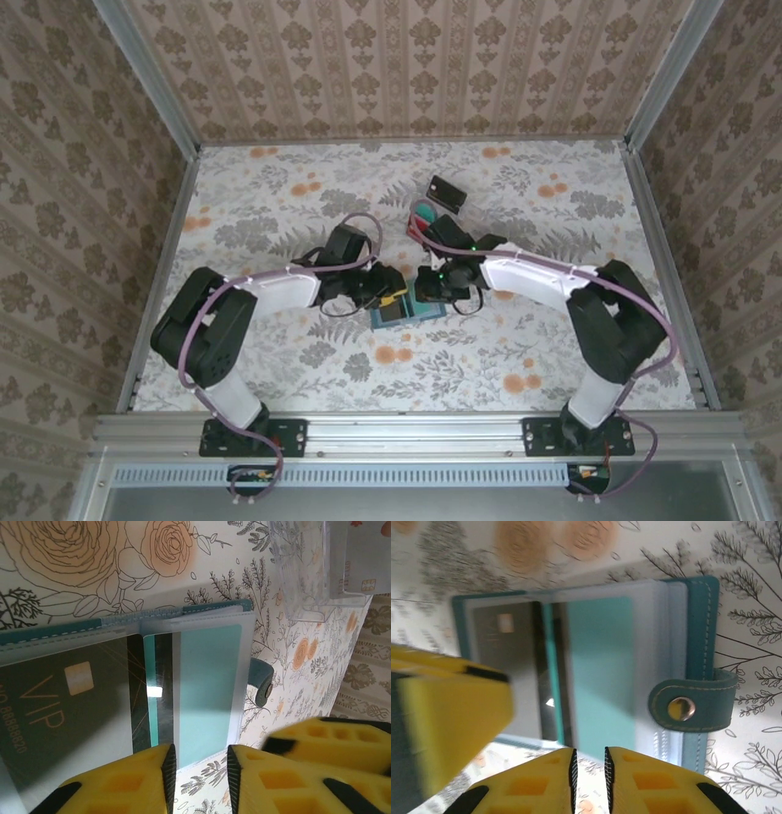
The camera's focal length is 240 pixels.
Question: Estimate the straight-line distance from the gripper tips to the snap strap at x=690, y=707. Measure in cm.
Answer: 4.3

